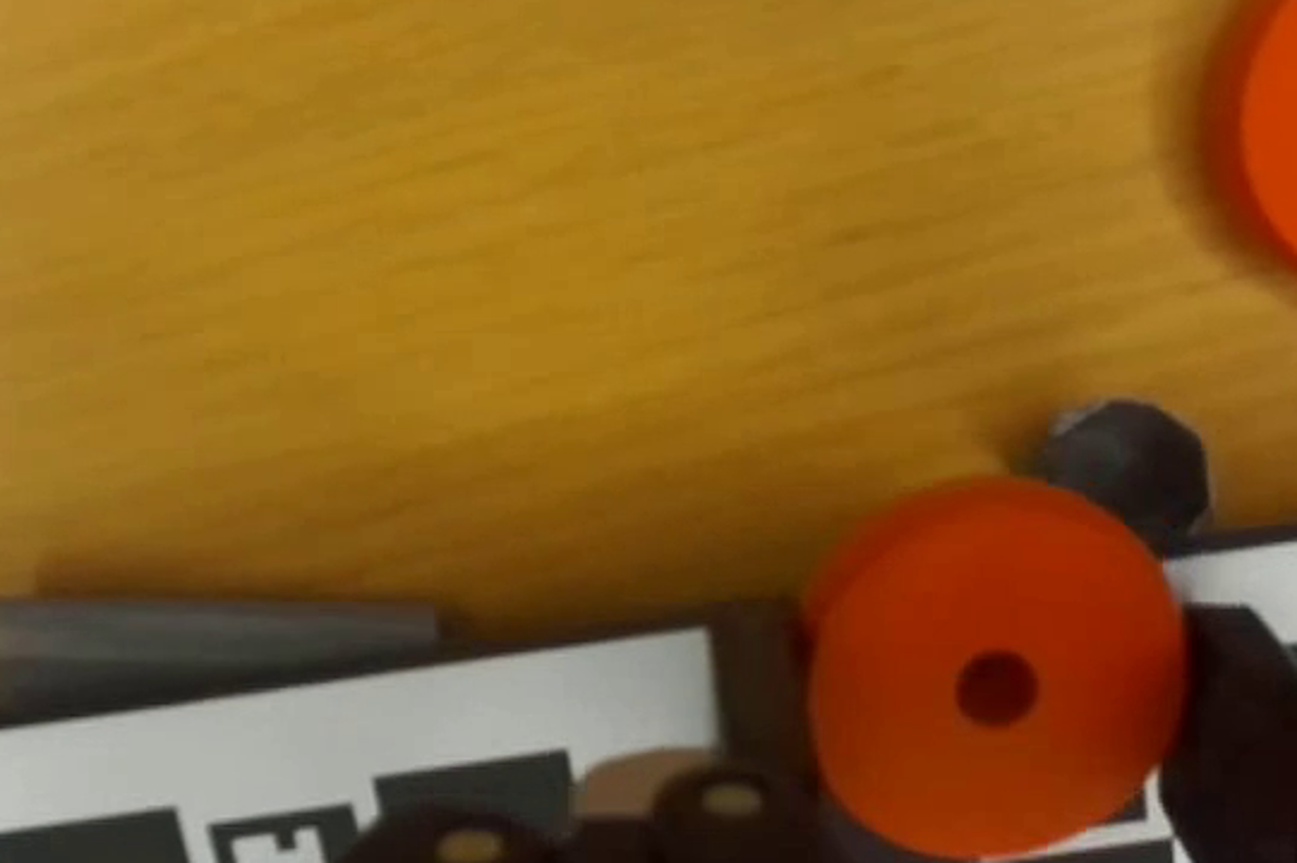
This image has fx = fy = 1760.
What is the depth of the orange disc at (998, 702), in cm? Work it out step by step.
True span ≈ 3.7 cm
Endpoints: (988, 478), (1005, 859)
Span in pixels = √((1005 - 988)² + (859 - 478)²) = 381 px
Depth = focal length · true span / span in pixels = 1760 · 3.7 / 381 = 17.1 cm
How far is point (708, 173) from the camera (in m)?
0.184
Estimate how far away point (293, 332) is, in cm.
18.7
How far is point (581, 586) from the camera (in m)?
0.195
